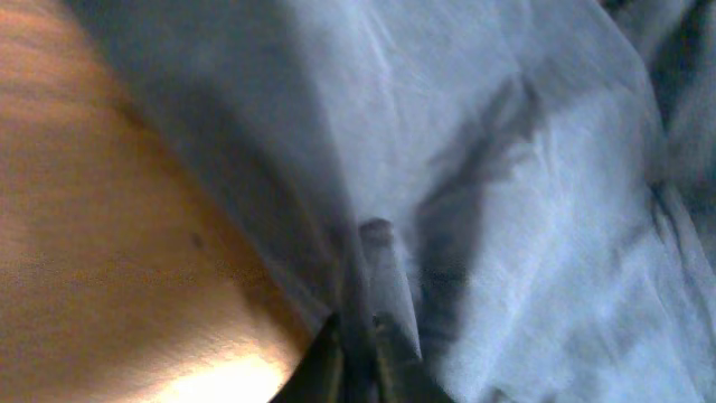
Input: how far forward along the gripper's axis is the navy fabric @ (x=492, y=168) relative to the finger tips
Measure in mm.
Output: 105 millimeters
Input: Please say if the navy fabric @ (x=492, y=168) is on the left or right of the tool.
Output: right
